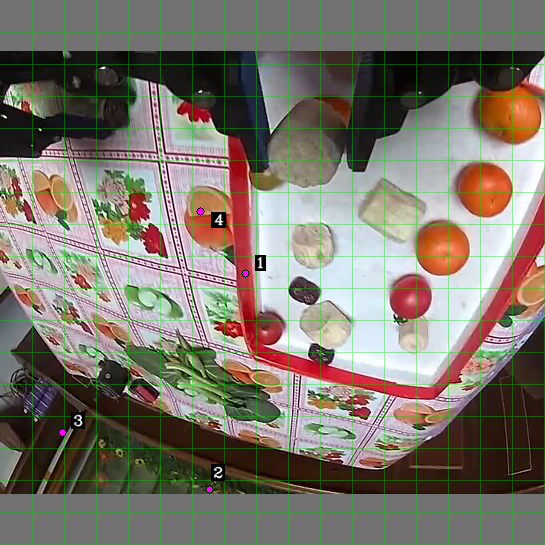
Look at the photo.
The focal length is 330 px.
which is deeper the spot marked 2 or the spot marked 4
the spot marked 2
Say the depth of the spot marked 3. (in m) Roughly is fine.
1.33 m
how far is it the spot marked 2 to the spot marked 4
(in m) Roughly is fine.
1.28 m
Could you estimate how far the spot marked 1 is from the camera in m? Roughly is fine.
0.27 m
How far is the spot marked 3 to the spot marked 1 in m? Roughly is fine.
1.75 m
